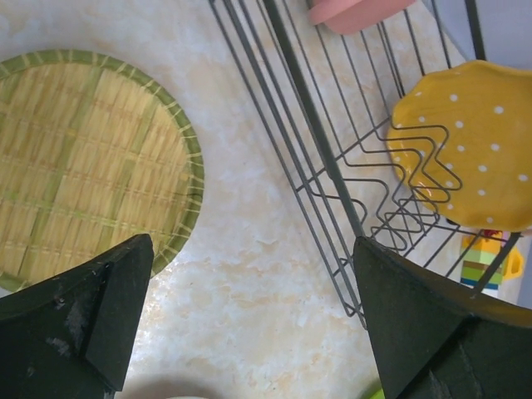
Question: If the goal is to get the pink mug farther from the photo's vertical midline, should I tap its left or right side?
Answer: Left.

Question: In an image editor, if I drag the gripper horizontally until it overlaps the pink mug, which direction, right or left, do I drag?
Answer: Right.

